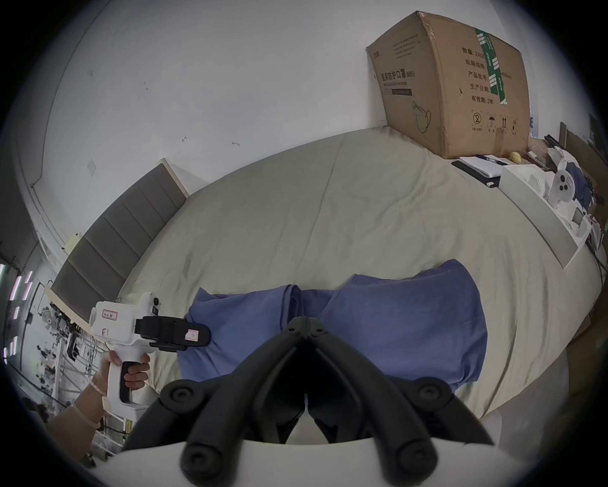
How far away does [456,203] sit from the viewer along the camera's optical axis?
285 millimetres

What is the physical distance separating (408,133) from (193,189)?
1462mm

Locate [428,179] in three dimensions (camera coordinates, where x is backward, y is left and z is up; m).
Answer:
(-0.367, -0.315, 0.162)

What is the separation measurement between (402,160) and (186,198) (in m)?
1.428

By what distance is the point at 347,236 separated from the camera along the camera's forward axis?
0.327 meters

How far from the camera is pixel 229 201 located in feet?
2.211

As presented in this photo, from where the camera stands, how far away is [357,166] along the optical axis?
1.698 ft

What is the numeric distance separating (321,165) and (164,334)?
65.0cm

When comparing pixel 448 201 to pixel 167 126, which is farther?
pixel 167 126

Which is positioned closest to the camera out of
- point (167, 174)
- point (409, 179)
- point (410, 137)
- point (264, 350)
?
point (264, 350)

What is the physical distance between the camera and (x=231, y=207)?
621 millimetres

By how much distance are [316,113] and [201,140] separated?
29.77 inches

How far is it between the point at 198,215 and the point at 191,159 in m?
0.650

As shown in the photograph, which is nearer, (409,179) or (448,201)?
(448,201)

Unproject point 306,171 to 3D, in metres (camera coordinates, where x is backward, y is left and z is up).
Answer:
(-0.615, -0.010, 0.262)

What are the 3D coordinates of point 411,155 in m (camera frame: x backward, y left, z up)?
(-0.476, -0.353, 0.288)

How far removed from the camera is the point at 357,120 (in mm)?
855

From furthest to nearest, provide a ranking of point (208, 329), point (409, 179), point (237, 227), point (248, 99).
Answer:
point (248, 99), point (237, 227), point (409, 179), point (208, 329)

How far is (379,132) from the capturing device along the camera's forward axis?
0.749m

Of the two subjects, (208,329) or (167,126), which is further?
(167,126)

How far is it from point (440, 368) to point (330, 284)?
192 millimetres

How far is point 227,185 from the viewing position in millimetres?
879

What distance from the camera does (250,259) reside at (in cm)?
37.1
